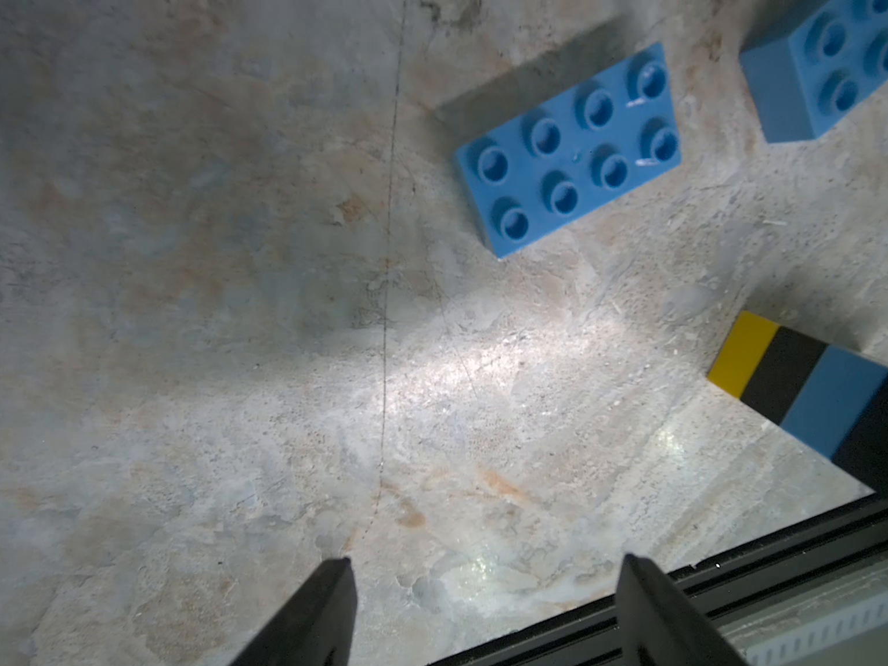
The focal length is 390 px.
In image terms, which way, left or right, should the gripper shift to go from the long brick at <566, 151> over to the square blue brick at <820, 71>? Right.
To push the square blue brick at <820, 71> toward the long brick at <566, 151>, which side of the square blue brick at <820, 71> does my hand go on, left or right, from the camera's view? Right.
